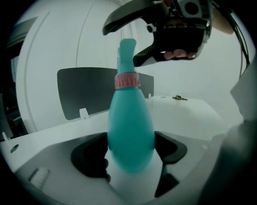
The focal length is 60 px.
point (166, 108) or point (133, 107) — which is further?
point (166, 108)

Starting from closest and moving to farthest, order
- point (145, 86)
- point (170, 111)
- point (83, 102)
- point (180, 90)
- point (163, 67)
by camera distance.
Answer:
point (83, 102) → point (170, 111) → point (145, 86) → point (180, 90) → point (163, 67)

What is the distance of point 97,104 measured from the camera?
0.292 meters

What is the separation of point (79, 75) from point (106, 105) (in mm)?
204

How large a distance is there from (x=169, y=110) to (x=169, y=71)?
24.53 inches

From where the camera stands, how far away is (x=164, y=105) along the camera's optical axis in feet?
1.263

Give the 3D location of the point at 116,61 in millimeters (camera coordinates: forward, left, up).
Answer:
(593, 148, 465)

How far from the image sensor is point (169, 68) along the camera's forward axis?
636 millimetres

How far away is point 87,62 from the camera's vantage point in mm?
398

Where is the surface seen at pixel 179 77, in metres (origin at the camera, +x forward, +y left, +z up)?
(0.591, -0.615, 0.314)

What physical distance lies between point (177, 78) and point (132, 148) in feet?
2.888

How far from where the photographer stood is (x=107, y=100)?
0.332m

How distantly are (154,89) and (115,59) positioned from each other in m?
0.638

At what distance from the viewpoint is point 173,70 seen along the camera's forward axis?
0.613m

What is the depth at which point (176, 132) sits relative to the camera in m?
0.145

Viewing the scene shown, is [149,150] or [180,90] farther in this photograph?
[180,90]

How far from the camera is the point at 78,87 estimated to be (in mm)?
219
